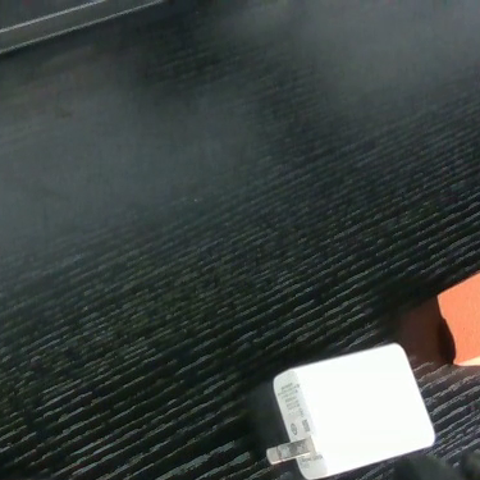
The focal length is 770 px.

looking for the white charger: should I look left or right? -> Right.
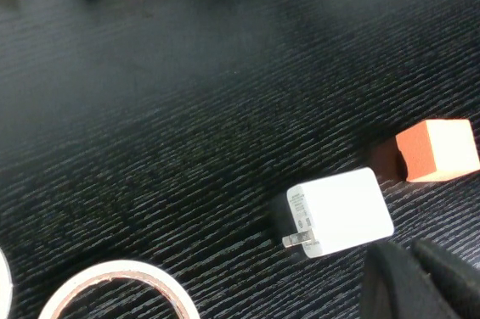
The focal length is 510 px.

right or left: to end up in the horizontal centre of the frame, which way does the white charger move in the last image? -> Left.
